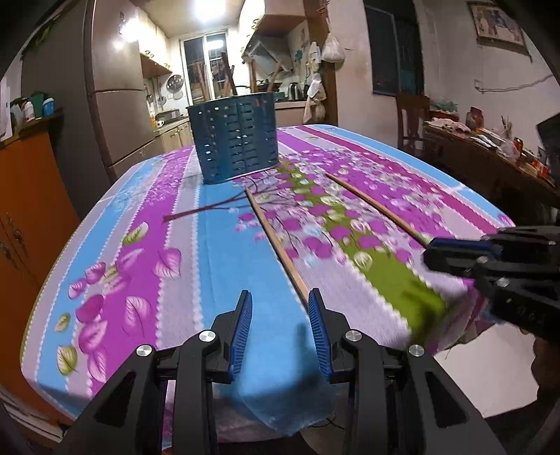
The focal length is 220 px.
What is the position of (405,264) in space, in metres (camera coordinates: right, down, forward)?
(0.115, 0.024, 0.172)

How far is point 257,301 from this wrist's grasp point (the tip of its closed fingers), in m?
0.04

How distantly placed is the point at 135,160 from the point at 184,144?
5.305ft

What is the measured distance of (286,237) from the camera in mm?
217

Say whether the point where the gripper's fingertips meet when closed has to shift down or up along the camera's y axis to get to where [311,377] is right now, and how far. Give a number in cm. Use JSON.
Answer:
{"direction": "down", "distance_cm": 4.9}

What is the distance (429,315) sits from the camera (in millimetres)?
128

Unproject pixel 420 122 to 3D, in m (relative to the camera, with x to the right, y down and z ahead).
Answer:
(1.342, -1.108, 1.505)

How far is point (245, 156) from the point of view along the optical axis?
0.34 meters

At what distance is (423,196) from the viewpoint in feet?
0.88

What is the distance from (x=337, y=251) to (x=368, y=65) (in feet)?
6.12

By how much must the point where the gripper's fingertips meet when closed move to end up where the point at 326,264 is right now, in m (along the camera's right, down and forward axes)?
(0.042, -0.013, 0.054)

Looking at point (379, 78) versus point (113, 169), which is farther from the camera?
point (379, 78)

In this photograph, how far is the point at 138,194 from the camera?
14.96 inches

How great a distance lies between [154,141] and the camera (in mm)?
1095

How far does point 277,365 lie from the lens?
0.12 m

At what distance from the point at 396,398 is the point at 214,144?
36.3 cm

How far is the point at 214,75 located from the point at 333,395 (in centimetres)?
399.2

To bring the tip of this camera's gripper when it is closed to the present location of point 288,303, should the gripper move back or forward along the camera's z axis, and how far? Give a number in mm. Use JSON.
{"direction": "forward", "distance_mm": 26}

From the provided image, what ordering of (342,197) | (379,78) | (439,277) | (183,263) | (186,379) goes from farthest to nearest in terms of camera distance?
(379,78)
(342,197)
(183,263)
(439,277)
(186,379)

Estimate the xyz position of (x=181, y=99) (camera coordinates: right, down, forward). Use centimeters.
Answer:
(-157.3, -222.3, 266.7)

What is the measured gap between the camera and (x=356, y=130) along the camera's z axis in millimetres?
1532

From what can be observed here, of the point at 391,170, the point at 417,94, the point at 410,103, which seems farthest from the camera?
the point at 417,94

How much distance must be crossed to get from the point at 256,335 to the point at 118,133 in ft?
3.49

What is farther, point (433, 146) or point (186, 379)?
point (433, 146)

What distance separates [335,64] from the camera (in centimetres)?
116.6

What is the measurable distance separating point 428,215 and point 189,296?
0.939ft

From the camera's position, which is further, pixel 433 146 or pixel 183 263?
pixel 433 146
